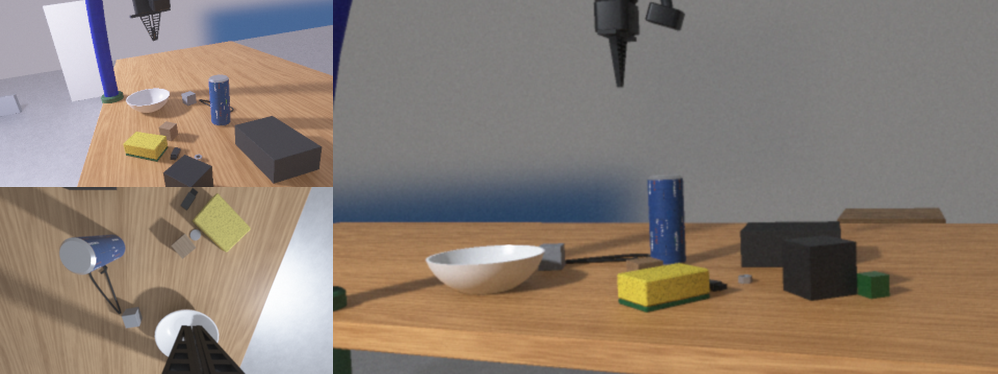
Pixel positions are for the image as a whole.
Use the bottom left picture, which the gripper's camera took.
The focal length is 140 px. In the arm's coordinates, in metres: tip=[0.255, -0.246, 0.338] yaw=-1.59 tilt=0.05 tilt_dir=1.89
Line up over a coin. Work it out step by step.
Coin: pixel (195, 235)
Going straight down, the gripper lands at: (180, 255)
Offset right in the image ≈ 0.030 m
Offset up in the image ≈ 0.045 m
Image right, in the arm's axes = (cos(yaw), sin(yaw)) = (cos(-1.59), sin(-1.59)) = (-0.019, -1.000)
Image up, in the arm's axes = (-sin(yaw), cos(yaw)) = (1.000, -0.019)
Move = offset right × image right + offset up × image up = 0.030 × (-0.019, -1.000) + 0.045 × (1.000, -0.019) = (0.044, -0.031) m
Goal = tip + move = (0.255, -0.246) + (0.044, -0.031) = (0.299, -0.277) m
Distance to move = √(0.044² + (-0.031)²) = 0.054 m
Lined up before the move (within 0.02 m)? 0.054 ≥ 0.02, so no
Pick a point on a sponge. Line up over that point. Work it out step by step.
Sponge: pixel (221, 223)
Going straight down, the gripper lands at: (180, 255)
Offset right in the image ≈ 0.072 m
Offset up in the image ≈ 0.065 m
Image right, in the arm's axes = (cos(yaw), sin(yaw)) = (cos(-1.59), sin(-1.59)) = (-0.019, -1.000)
Image up, in the arm's axes = (-sin(yaw), cos(yaw)) = (1.000, -0.019)
Move = offset right × image right + offset up × image up = 0.072 × (-0.019, -1.000) + 0.065 × (1.000, -0.019) = (0.064, -0.073) m
Goal = tip + move = (0.255, -0.246) + (0.064, -0.073) = (0.319, -0.319) m
Distance to move = √(0.064² + (-0.073)²) = 0.097 m
Lined up before the move (within 0.02 m)? 0.097 ≥ 0.02, so no
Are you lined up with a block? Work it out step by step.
Block: pixel (183, 246)
Going straight down, the gripper lands at: (180, 255)
Offset right in the image ≈ 0.005 m
Offset up in the image ≈ 0.025 m
Image right, in the arm's axes = (cos(yaw), sin(yaw)) = (cos(-1.59), sin(-1.59)) = (-0.019, -1.000)
Image up, in the arm's axes = (-sin(yaw), cos(yaw)) = (1.000, -0.019)
Move = offset right × image right + offset up × image up = 0.005 × (-0.019, -1.000) + 0.025 × (1.000, -0.019) = (0.025, -0.005) m
Goal = tip + move = (0.255, -0.246) + (0.025, -0.005) = (0.280, -0.251) m
Distance to move = √(0.025² + (-0.005)²) = 0.025 m
Lined up (within 0.02 m)? 0.025 ≥ 0.02, so no
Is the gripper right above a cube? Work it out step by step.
Cube: pixel (132, 317)
Going straight down, the gripper lands at: (180, 255)
Offset right in the image ≈ -0.111 m
Offset up in the image ≈ -0.144 m
Image right, in the arm's axes = (cos(yaw), sin(yaw)) = (cos(-1.59), sin(-1.59)) = (-0.019, -1.000)
Image up, in the arm's axes = (-sin(yaw), cos(yaw)) = (1.000, -0.019)
Move = offset right × image right + offset up × image up = -0.111 × (-0.019, -1.000) + (-0.144) × (1.000, -0.019) = (-0.142, 0.114) m
Goal = tip + move = (0.255, -0.246) + (-0.142, 0.114) = (0.113, -0.132) m
Distance to move = √((-0.142)² + 0.114²) = 0.182 m
Lined up (within 0.02 m)? 0.182 ≥ 0.02, so no
